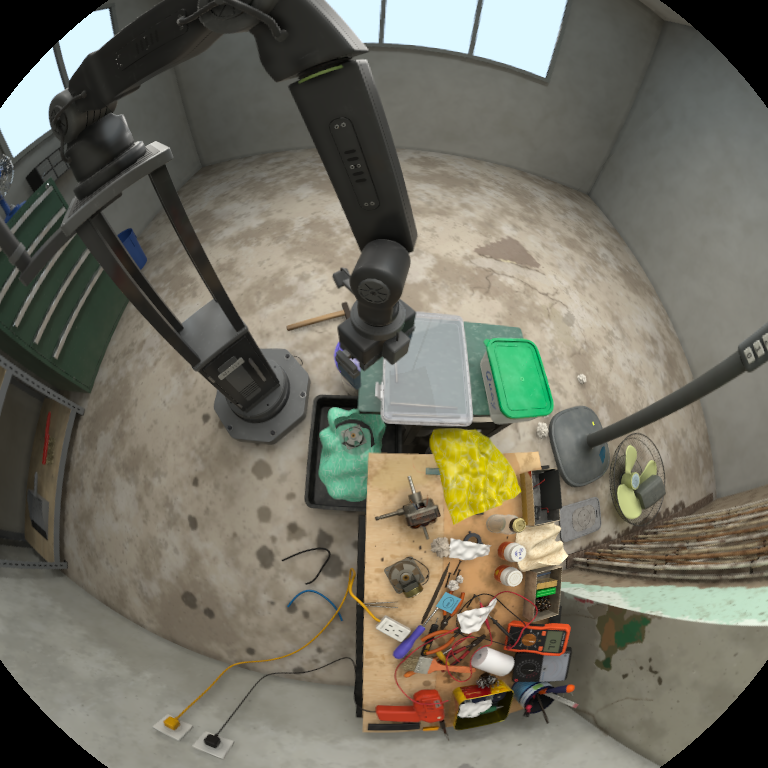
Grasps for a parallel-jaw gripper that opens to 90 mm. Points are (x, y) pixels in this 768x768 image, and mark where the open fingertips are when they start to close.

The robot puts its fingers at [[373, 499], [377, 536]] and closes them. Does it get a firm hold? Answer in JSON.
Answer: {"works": false, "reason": "off_balance"}

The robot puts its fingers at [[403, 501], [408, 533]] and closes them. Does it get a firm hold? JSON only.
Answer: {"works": true}

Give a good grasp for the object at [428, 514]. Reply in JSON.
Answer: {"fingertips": [[402, 504], [420, 530]]}

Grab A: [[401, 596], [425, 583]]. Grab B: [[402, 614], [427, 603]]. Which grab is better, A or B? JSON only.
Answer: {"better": "A", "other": "misses"}

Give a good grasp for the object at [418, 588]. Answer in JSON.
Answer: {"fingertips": [[399, 595], [425, 581]]}

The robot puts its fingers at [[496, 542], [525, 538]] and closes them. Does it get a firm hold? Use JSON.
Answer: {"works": false, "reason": "slips"}

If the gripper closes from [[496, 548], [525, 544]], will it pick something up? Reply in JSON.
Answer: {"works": true}

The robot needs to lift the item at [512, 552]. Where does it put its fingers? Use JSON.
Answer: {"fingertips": [[506, 564], [515, 539]]}

